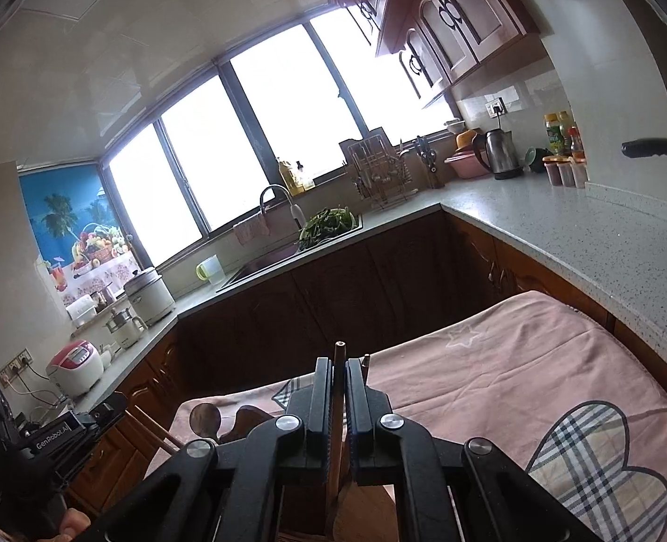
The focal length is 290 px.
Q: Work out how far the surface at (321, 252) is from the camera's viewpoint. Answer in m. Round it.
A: 1.23
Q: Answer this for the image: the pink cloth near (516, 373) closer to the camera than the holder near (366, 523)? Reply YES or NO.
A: NO
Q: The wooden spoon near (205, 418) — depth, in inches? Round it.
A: 19
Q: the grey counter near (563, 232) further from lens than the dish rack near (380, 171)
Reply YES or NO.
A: NO
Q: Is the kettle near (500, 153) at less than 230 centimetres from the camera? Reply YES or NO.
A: YES
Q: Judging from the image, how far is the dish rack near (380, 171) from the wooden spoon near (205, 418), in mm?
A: 1358
